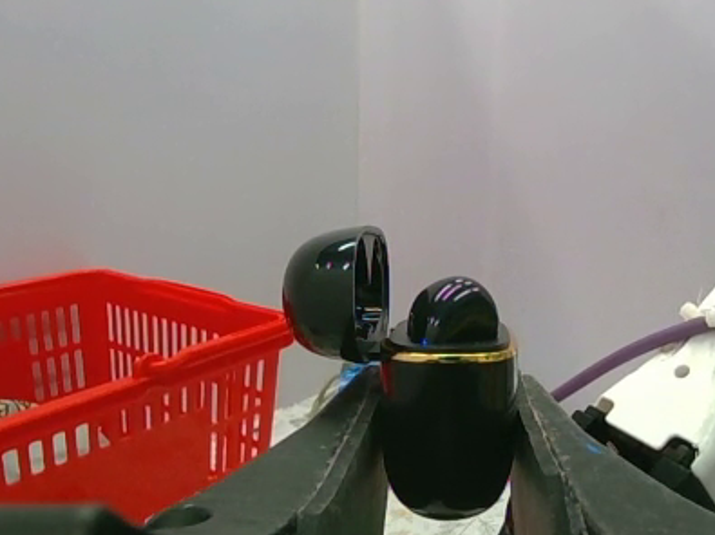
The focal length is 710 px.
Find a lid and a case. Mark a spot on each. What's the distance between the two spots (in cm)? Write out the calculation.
Lid: at (341, 291), depth ≈ 10.9 cm
Case: at (449, 403), depth ≈ 12.1 cm
Gap in the image plane ≈ 2.5 cm
Depth gap = 12.1 - 10.9 = 1.2 cm
Distance = sqrt(gap in the image plane^2 + depth gap^2) = sqrt(2.5^2 + 1.2^2) = 2.8 cm
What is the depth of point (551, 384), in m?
0.983
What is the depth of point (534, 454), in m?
0.099
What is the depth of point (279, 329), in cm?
60.4
